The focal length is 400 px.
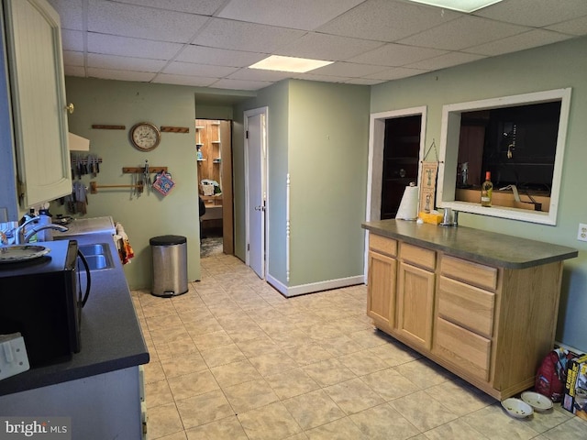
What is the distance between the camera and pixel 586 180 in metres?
2.55

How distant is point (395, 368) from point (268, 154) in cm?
266

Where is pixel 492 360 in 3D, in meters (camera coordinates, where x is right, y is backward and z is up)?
(1.21, -2.44, -0.85)

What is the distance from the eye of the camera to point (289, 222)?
4270 mm

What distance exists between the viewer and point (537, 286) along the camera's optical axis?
8.20 feet

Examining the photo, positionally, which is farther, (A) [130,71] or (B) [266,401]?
(A) [130,71]

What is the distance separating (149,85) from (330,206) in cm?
234

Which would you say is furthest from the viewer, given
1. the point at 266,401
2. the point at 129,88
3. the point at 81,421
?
the point at 129,88

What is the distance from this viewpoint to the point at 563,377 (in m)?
2.49

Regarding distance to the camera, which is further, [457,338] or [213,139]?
[213,139]

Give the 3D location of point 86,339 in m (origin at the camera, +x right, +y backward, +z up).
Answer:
(-0.75, -1.47, -0.44)

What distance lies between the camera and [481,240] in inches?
111

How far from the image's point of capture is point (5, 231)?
2260 mm

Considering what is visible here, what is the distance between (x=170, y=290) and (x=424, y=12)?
355 cm

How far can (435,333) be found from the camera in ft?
9.37

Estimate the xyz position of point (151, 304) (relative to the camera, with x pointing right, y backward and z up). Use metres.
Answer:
(-1.45, -4.14, -0.87)

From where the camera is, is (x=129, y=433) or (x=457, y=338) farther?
(x=457, y=338)

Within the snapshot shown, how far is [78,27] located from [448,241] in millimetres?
2695

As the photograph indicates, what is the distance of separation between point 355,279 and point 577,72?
295cm

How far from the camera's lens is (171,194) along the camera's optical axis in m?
4.57

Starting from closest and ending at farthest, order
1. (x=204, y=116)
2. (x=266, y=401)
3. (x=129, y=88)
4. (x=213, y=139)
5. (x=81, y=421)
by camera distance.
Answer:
(x=81, y=421)
(x=266, y=401)
(x=129, y=88)
(x=204, y=116)
(x=213, y=139)

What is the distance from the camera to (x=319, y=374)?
2.87 meters

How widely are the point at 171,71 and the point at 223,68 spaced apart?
20.9 inches
